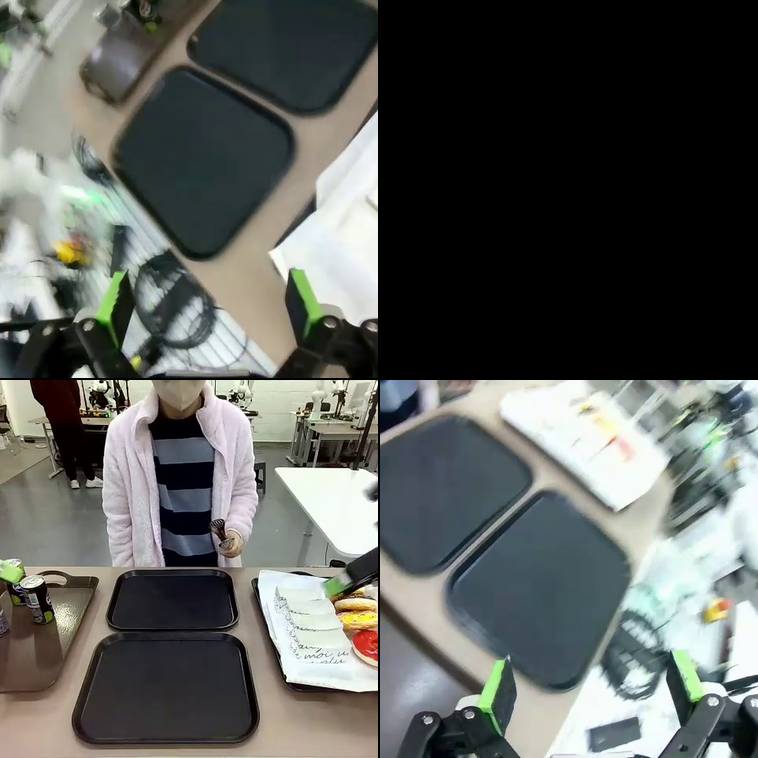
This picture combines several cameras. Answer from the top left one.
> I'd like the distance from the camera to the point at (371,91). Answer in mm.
338 millimeters
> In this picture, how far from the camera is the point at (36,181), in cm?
71.4 centimeters
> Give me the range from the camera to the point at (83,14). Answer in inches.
109.3 inches
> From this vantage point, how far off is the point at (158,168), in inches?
20.8 inches
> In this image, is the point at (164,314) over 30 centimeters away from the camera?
yep
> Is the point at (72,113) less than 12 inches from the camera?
nope
